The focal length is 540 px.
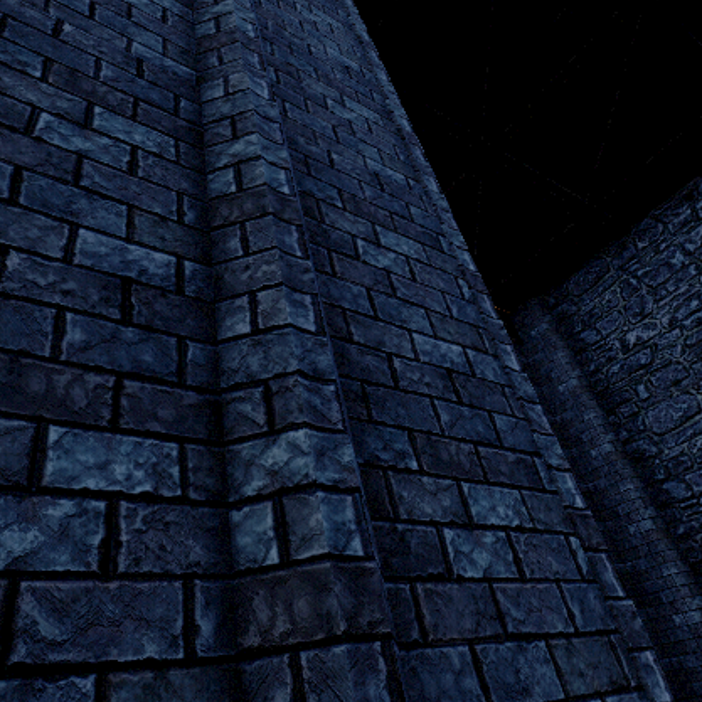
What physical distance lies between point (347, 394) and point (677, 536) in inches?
402

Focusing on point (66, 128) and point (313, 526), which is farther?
point (66, 128)

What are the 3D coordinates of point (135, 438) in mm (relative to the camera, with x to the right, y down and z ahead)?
(-590, 239, 1408)

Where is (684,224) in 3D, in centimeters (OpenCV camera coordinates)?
(630, -241, 1116)

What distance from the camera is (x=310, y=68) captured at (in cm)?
386

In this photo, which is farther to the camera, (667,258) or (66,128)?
(667,258)

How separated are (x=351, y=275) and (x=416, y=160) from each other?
1.78 m

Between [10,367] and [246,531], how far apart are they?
749 mm

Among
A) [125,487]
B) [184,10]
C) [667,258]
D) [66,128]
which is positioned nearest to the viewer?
[125,487]

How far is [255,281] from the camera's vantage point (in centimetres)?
190

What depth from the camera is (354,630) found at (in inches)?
50.6

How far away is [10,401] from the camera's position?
1.25 meters

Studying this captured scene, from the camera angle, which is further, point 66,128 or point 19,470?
point 66,128

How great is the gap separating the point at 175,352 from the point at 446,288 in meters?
1.80

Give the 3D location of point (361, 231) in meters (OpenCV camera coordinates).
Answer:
(0.04, -0.63, 2.86)

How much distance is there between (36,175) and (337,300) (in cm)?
125

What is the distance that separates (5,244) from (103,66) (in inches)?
50.2

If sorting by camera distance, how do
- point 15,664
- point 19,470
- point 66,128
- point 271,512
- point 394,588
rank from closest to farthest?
point 15,664
point 19,470
point 271,512
point 394,588
point 66,128

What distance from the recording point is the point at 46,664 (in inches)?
39.8

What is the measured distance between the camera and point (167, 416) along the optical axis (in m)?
1.51

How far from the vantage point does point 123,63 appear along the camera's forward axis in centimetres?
244

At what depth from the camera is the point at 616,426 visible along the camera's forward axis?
11260mm

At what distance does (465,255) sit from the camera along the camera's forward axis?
3485mm
